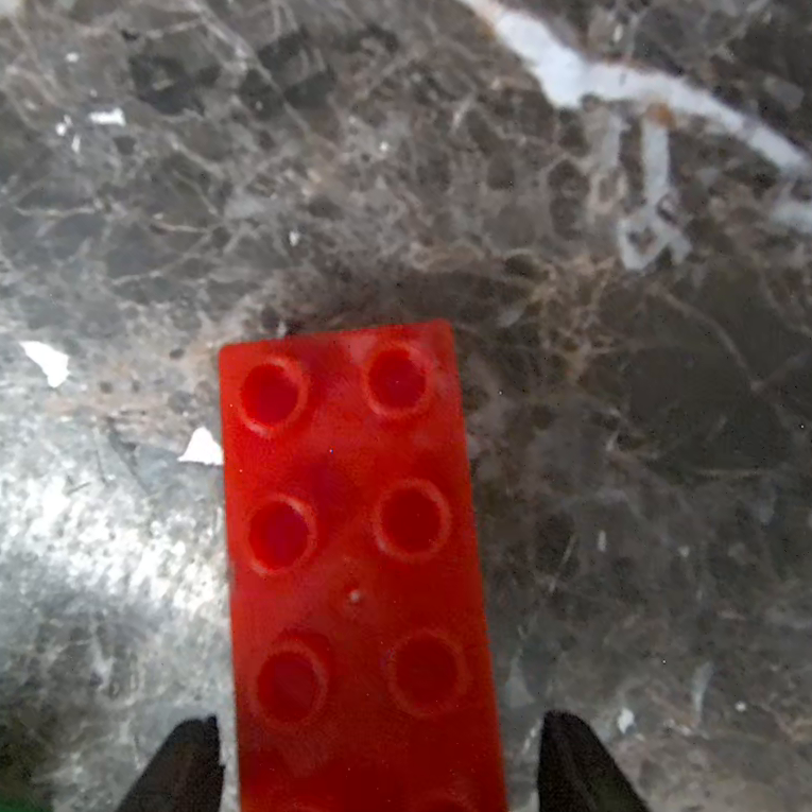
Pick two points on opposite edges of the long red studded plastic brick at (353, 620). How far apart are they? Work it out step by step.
Physical span ≈ 3.0 cm
Edge pixels: (233, 633), (483, 608)
Apparent span = √((483 − 233)² + (633 − 608)²) = 251 px
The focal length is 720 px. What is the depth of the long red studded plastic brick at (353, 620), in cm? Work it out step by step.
Distance = focal length × physical span / apparent span = 720 × 3.0 / 251 = 8.6 cm
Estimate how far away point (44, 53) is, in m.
0.107
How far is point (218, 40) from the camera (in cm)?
10.6
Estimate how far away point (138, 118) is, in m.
0.108
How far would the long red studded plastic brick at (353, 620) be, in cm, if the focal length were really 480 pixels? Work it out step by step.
Distance = focal length × physical span / apparent span = 480 × 3.0 / 251 = 5.7 cm
